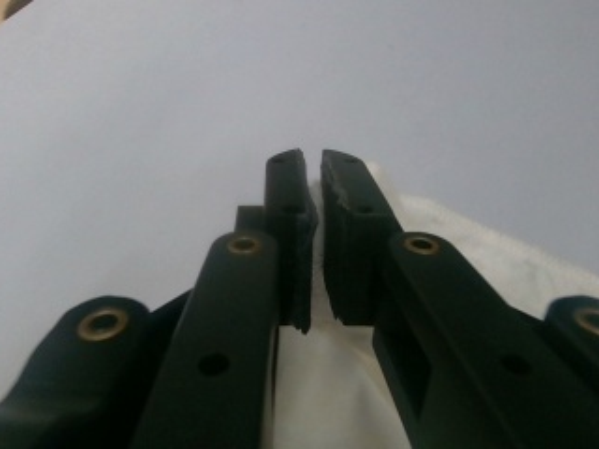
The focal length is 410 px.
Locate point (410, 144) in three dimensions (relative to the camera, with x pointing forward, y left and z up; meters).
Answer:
(0.186, -0.050, 0.036)

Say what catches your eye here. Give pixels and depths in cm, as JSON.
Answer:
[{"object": "cloth", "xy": [485, 253], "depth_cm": 16.6}]

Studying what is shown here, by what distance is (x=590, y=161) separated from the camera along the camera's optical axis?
19.0cm

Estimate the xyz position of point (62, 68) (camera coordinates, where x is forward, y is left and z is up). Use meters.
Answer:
(0.189, 0.113, 0.075)

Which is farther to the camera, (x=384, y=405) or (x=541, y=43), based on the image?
(x=541, y=43)

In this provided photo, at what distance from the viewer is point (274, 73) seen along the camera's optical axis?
198 millimetres

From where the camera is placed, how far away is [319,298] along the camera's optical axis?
9.8 centimetres

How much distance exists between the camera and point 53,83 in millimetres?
184

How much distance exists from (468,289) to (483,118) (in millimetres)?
153

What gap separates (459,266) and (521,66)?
0.186 m

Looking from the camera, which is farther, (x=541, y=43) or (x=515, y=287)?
(x=541, y=43)

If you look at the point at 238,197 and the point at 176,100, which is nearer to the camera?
the point at 238,197

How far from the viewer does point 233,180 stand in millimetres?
169

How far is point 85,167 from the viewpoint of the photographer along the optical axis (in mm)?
163

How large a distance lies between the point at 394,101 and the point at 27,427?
189 millimetres

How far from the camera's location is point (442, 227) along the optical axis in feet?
0.556

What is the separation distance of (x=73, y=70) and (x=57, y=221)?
0.274 ft

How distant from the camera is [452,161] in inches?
7.25
